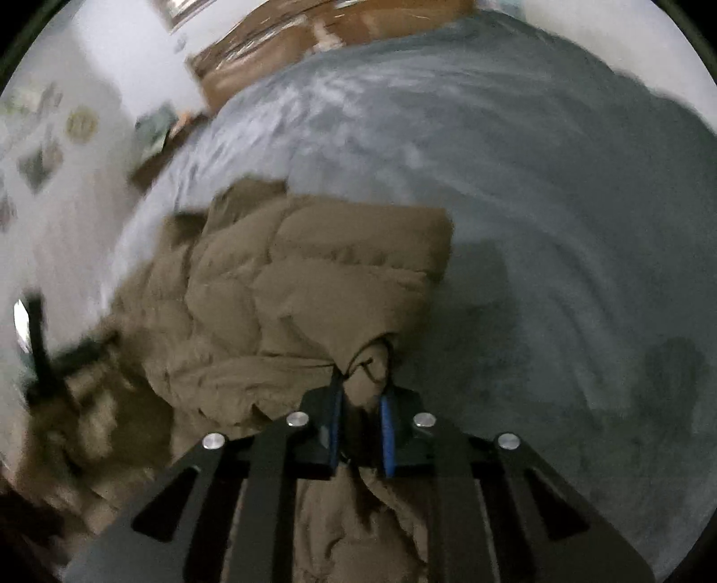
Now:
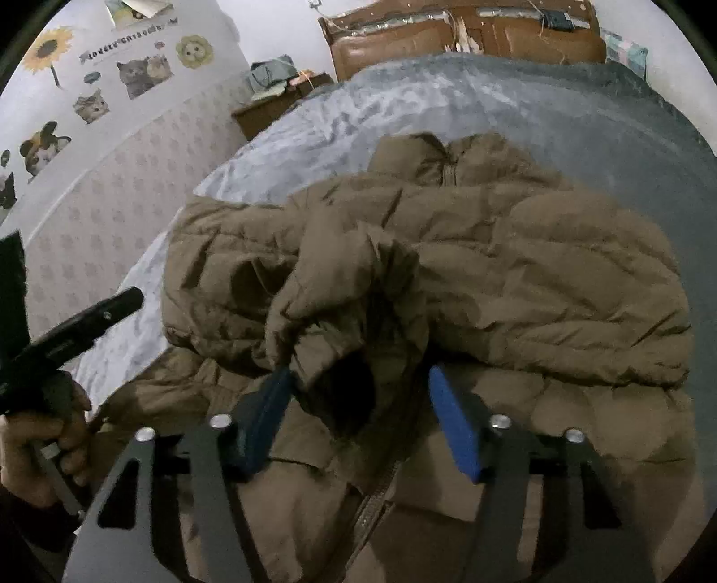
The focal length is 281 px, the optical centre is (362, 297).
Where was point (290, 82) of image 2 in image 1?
[169, 133]
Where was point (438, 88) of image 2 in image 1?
[281, 105]
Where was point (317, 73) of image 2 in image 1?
[196, 113]
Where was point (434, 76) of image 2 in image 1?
[284, 90]
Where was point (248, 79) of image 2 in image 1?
[134, 140]
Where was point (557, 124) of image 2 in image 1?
[377, 107]
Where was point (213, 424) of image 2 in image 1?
on the gripper
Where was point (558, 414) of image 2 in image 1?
hidden
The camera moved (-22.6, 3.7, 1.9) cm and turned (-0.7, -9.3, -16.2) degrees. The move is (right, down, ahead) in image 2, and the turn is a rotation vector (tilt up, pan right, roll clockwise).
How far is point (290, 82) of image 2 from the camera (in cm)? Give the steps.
In image 1: (169, 133)
Lens distortion: too large to triangulate
Depth ≈ 147.6 cm
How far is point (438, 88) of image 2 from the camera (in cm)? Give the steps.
In image 1: (281, 105)
Lens distortion: too large to triangulate
Depth ≈ 74.5 cm
